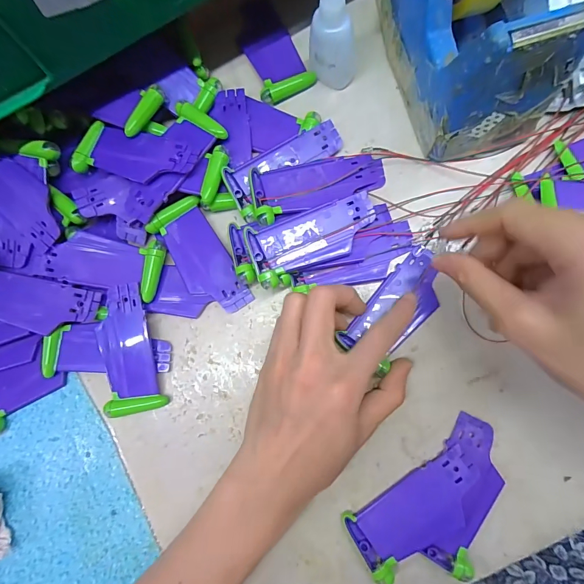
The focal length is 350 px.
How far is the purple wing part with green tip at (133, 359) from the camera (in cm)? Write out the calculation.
Opposite edges: (111, 288), (138, 412)
True size: about 9.1 cm
Apparent size = sqrt((138 - 111)^2 + (412 - 288)^2) = 127 px
Distance from the camera = focal length * true size / apparent size = 350 * 9.1 / 127 = 25.1 cm
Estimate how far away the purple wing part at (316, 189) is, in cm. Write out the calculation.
Opposite edges: (251, 197), (385, 177)
True size: about 9.6 cm
Apparent size = sqrt((385 - 251)^2 + (197 - 177)^2) = 135 px
Distance from the camera = focal length * true size / apparent size = 350 * 9.6 / 135 = 24.9 cm
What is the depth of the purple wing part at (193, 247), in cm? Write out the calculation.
Opposite edges: (170, 205), (232, 312)
True size: about 8.9 cm
Apparent size = sqrt((232 - 170)^2 + (312 - 205)^2) = 124 px
Distance from the camera = focal length * true size / apparent size = 350 * 8.9 / 124 = 25.1 cm
